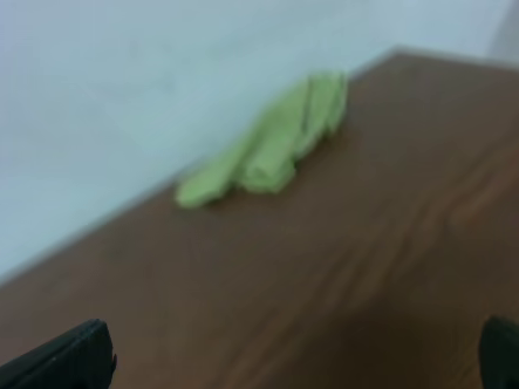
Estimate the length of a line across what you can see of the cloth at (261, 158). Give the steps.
Real size ≈ 22.7 cm
Edges: (216, 198), (346, 85)
Size in pixels = √((346 − 216)² + (198 − 85)²) = 172 px
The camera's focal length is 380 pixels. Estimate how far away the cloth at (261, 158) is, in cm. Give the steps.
Depth = focal length × real size ÷ size in pixels = 380 × 22.7 ÷ 172 = 50.2 cm
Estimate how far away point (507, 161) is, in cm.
37.1
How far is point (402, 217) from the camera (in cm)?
35.8
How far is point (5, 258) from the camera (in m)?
0.491
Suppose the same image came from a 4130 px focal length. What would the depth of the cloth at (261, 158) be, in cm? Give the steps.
Depth = focal length × real size ÷ size in pixels = 4130 × 22.7 ÷ 172 = 545.1 cm
